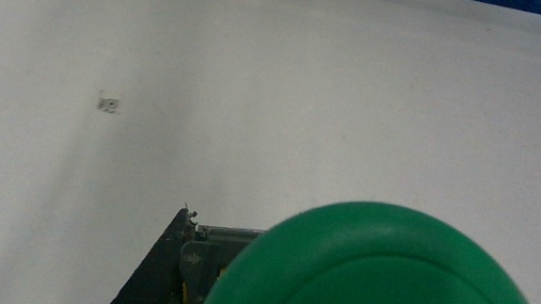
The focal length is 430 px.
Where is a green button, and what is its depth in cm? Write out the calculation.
Location: (372, 296)
Edges: (211, 288), (518, 288)
Apparent span = 518 - 211 = 307 px
Real span ≈ 4.5 cm
Depth = focal length × real span / apparent span = 430 × 4.5 / 307 = 6.3 cm
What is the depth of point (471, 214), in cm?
29.7
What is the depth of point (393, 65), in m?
0.38
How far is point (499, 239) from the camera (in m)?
0.29
